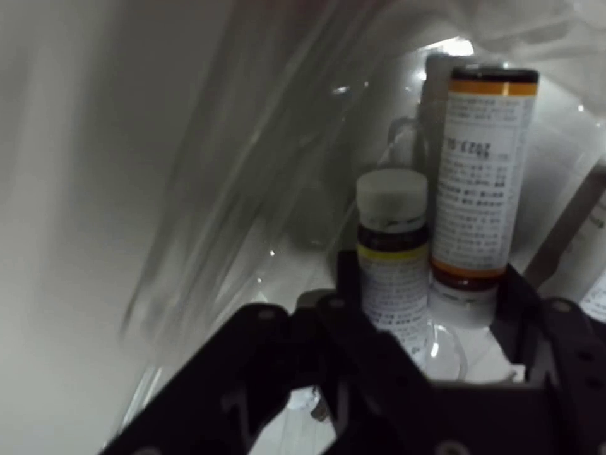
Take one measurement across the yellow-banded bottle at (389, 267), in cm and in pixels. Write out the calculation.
Physical span ≈ 2.2 cm
Endpoints: (359, 268), (427, 267)
Span in the image = √((427 − 359)² + (268 − 267)²) = 68 px
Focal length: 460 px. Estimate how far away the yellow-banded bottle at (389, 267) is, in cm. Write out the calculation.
Depth = focal length × physical span / span in the image = 460 × 2.2 / 68 = 14.9 cm
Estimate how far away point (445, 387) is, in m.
0.095
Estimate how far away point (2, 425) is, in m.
0.209
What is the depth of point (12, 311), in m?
0.185
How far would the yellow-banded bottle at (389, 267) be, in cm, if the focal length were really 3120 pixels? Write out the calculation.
Depth = focal length × physical span / span in the image = 3120 × 2.2 / 68 = 100.9 cm
